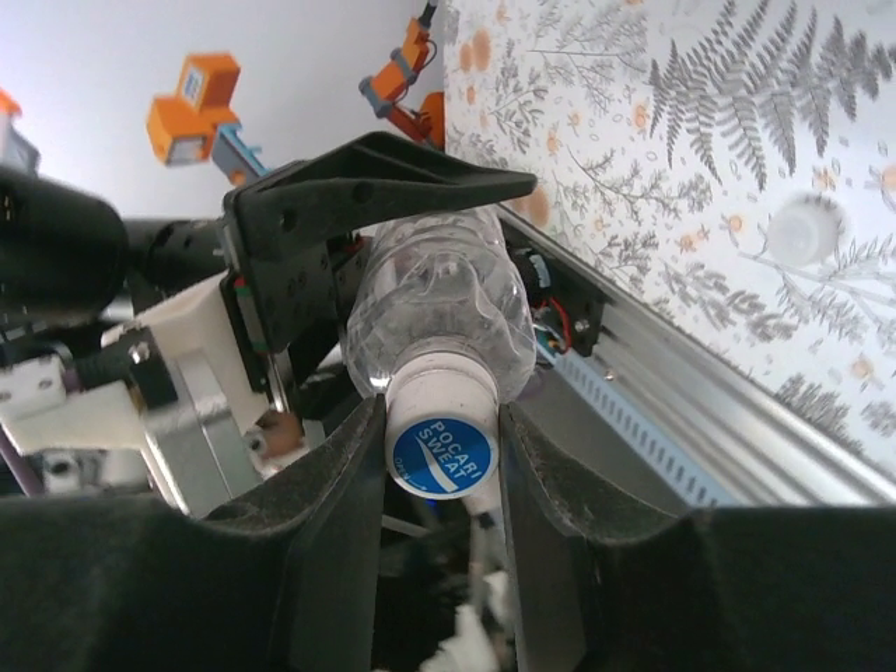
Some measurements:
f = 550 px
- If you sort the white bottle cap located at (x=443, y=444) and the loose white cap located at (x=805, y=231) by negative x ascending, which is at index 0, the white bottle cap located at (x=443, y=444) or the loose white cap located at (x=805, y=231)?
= the loose white cap
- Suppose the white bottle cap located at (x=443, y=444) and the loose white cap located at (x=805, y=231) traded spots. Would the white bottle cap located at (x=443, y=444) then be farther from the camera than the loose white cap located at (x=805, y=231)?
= yes
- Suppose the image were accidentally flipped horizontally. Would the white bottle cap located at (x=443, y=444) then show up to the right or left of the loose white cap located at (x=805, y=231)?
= right
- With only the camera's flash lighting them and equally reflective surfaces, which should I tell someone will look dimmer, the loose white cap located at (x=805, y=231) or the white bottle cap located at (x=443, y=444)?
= the loose white cap
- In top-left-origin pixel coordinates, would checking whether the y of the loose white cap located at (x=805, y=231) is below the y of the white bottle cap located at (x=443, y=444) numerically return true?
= yes
